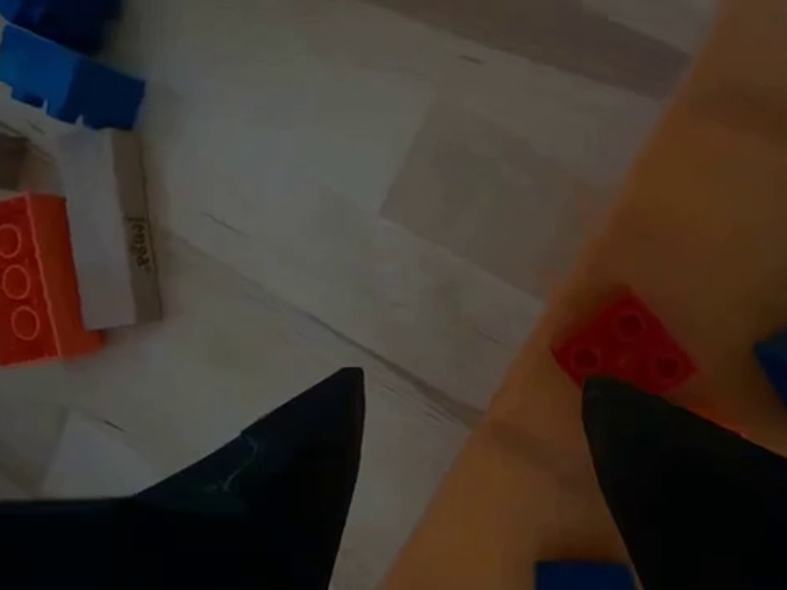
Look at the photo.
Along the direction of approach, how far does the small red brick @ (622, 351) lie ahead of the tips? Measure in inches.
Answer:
2.1 inches
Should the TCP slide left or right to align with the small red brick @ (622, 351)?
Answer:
Right
